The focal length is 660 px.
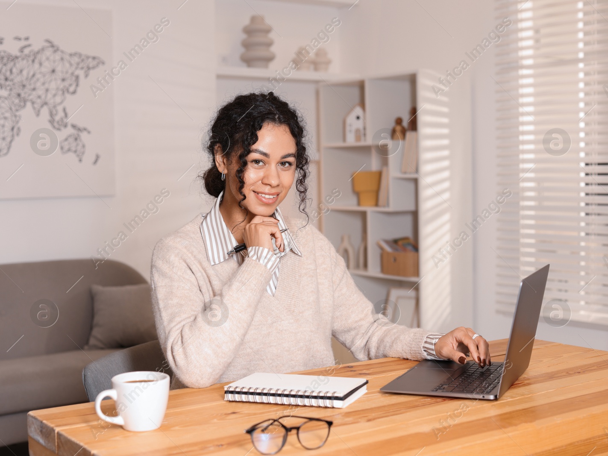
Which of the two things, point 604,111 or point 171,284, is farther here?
point 604,111

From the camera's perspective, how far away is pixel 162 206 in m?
3.94

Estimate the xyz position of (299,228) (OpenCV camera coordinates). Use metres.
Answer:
(-0.01, 0.00, 1.87)

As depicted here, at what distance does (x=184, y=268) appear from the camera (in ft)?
5.04

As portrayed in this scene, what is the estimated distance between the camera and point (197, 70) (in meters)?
4.08

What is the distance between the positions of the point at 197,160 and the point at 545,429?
3.27 metres

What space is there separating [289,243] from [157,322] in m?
0.43

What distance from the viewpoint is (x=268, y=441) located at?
3.17 feet

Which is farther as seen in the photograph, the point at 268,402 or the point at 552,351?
the point at 552,351

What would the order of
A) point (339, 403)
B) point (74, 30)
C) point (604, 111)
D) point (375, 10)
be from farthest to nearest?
point (375, 10) → point (74, 30) → point (604, 111) → point (339, 403)

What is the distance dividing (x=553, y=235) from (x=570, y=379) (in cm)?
219

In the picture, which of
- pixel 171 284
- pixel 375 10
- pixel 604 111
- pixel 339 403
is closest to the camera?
pixel 339 403

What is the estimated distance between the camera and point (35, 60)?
11.8 ft

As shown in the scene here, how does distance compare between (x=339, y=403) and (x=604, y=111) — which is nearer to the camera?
(x=339, y=403)

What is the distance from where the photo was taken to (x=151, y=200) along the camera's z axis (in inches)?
155

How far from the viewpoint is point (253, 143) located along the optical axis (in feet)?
5.27

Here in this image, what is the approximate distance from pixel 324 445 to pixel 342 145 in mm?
3446

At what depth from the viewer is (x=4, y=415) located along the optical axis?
2851 millimetres

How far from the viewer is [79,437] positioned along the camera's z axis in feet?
3.30

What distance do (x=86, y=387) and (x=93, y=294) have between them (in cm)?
213

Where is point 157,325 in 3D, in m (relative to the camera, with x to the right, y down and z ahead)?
(-0.34, 0.22, 1.50)

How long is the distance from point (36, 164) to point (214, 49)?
1340 millimetres

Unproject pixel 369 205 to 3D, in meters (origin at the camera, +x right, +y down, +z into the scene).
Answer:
(0.43, -0.14, 4.27)
